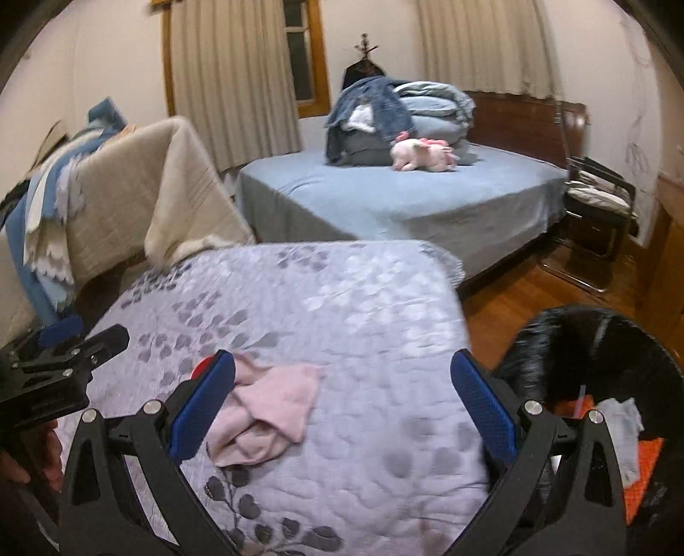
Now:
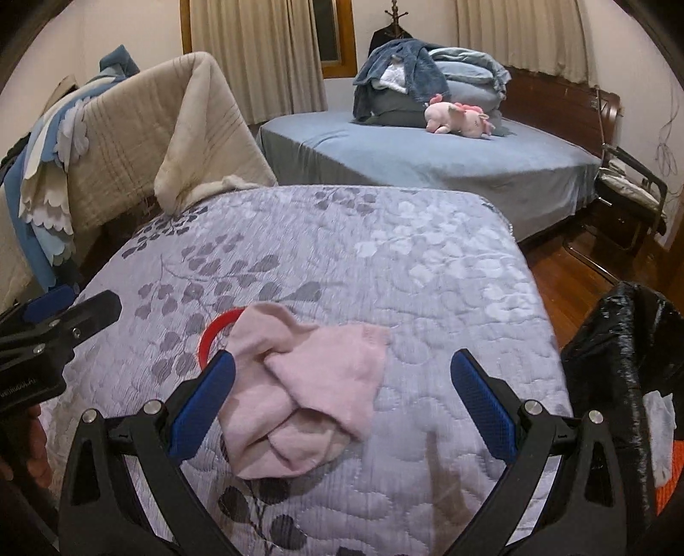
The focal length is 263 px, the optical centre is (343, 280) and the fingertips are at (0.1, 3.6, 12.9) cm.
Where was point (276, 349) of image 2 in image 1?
[241, 382]
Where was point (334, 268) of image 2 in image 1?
[288, 320]
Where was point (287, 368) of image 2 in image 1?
[248, 394]
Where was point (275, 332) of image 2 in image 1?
[240, 372]
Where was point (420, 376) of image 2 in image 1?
[344, 400]
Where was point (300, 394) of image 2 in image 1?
[253, 411]
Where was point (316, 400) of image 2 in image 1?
[264, 414]
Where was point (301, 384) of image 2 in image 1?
[254, 404]
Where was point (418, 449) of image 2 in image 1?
[338, 451]
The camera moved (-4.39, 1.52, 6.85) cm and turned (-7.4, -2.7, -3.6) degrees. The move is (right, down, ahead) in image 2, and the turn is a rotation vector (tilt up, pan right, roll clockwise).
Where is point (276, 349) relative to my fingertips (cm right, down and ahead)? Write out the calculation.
In image 1: (241, 382)
Lens distortion: too large to triangulate
Estimated depth ≈ 14.1 cm
Right of the camera ≈ -3.8 cm
Down from the camera ≈ 3.8 cm
Offset = (right, down, depth) - fingertips = (-3.8, 3.8, 14.1) - (0.1, 3.6, 12.9) = (-3.9, 0.2, 1.2) cm
Is that point where the fingertips would close? maybe
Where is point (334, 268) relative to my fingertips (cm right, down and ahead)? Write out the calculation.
In image 1: (288, 320)
Lens distortion: small
Without the rotation = (288, 320) rotated by (7.4, 2.7, 3.6) degrees = (300, 282)
Disparity in x = 300 - 334 = -34 px
Pixels from centre = 300 - 343 = -43 px
Depth = (focal length × move right - pixels from centre × move ahead) / disparity = (263 × (-4.39) - (-43) × 6.85) / (-34) = (-1154.57 - (-294.55)) / (-34) = -860.02 / (-34) = 25.3 cm
Right of the camera = (x - centre x) × depth / focal length = (334 - 343) × 25.3 / 263 = -0.9 cm
Down from the camera = (y - centre y) × depth / focal length = (268 - 280) × 25.3 / 263 = -1.2 cm
Offset = (right, down, depth) - fingertips = (-0.9, -1.2, 25.3) - (0.1, 3.6, 12.9) = (-1.0, -4.8, 12.4) cm
Is that point where the fingertips would close? no
